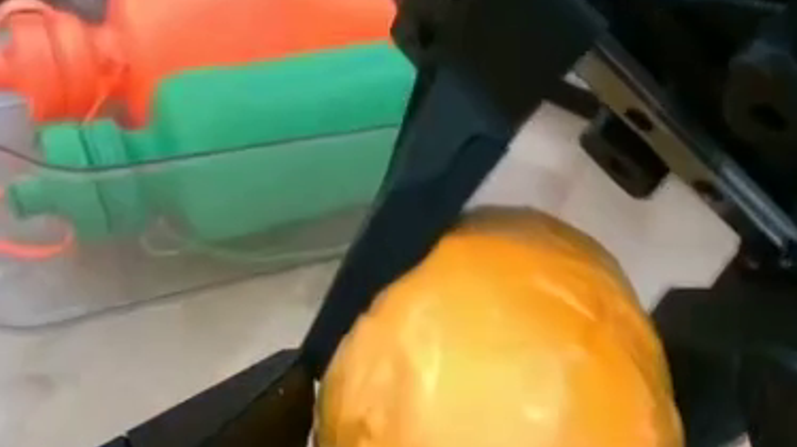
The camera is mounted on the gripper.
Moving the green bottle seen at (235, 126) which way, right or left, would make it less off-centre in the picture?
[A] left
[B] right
B
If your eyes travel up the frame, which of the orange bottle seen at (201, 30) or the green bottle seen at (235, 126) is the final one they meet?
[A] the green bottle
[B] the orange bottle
B
